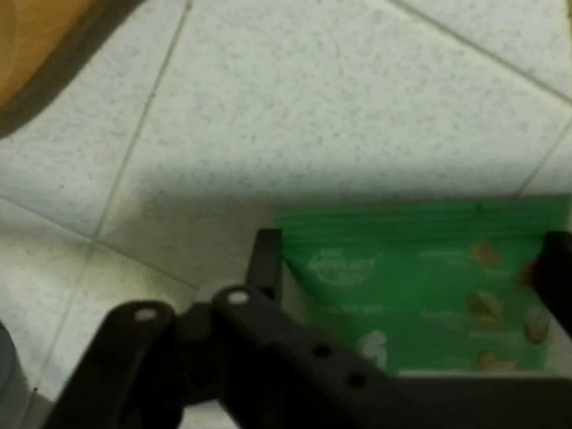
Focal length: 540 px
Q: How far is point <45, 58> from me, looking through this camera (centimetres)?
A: The camera is 14 cm from point <45, 58>.
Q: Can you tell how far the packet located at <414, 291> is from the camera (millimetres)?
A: About 154 mm from the camera.
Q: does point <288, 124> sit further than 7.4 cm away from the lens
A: yes
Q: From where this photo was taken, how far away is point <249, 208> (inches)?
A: Looks like 6 in.
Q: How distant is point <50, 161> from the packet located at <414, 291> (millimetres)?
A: My estimate is 115 mm.
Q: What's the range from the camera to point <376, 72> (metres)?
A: Looks like 0.14 m.
